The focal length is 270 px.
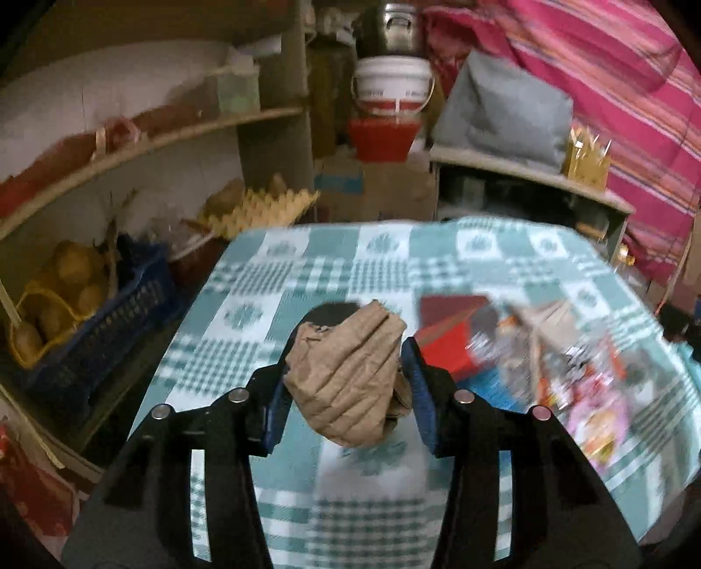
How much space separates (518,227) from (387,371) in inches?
19.12

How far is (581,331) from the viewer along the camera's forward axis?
0.24 metres

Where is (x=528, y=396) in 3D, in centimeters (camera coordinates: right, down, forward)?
(14.4, 9.5, 16.9)

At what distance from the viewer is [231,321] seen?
0.967 feet

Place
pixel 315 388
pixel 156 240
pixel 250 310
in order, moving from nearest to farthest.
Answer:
pixel 315 388, pixel 250 310, pixel 156 240

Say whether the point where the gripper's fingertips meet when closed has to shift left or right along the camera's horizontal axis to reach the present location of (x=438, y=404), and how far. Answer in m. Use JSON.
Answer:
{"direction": "right", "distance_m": 0.026}

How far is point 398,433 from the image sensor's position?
18.7 cm

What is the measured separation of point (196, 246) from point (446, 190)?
0.80m

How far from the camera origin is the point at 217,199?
644mm

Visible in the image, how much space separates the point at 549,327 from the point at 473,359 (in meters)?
0.17

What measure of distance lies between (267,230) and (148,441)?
45.3cm

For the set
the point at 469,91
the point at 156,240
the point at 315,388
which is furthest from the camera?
the point at 469,91

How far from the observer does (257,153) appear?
30.03 inches

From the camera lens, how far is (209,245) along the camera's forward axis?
18.96 inches

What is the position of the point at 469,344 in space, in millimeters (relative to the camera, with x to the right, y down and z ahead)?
(71, 39, 146)

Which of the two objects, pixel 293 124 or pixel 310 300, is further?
pixel 293 124

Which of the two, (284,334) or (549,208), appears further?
(549,208)

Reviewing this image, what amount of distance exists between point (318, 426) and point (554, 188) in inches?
45.47

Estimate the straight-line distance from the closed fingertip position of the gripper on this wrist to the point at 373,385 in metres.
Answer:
0.04

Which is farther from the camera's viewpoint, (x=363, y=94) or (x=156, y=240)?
(x=363, y=94)

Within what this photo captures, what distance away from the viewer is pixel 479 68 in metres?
0.61

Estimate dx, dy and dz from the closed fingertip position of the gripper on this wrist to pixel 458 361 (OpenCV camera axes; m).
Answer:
(0.062, 0.013, 0.012)

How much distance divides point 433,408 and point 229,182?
858 mm

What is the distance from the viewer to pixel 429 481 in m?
0.15

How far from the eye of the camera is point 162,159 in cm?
51.1

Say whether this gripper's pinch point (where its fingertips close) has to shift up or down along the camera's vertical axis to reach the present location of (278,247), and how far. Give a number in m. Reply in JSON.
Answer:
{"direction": "up", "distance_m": 0.084}

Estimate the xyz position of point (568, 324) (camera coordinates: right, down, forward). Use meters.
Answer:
(0.250, 0.053, 0.234)
